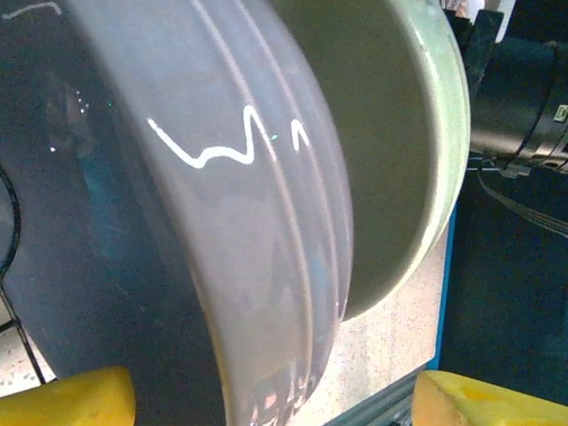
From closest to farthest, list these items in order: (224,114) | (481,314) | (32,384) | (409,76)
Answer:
(224,114), (409,76), (32,384), (481,314)

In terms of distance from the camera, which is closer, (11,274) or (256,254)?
(256,254)

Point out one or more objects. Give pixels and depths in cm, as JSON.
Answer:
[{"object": "green bowl", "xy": [390, 131], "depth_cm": 12.5}]

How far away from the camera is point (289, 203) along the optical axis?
7.0 cm

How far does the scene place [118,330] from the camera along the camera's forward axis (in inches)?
5.64

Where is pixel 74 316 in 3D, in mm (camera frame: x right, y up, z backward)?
(-74, -37, -151)

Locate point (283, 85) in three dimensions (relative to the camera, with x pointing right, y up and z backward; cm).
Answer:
(0.0, 2.1, -7.2)

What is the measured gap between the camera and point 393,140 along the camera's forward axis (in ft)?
0.41

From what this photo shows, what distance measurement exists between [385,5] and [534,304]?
726 mm

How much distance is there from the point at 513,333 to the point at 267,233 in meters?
0.78

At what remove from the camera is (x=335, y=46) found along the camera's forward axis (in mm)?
126

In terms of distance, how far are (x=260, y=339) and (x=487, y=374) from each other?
79.0 centimetres

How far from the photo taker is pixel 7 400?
2.80 inches

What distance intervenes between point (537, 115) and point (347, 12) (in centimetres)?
13.2

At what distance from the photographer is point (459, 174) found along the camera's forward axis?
13.6 cm

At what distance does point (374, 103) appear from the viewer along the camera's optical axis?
12.5 centimetres

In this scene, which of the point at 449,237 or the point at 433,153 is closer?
the point at 433,153

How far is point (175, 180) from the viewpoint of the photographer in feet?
0.18
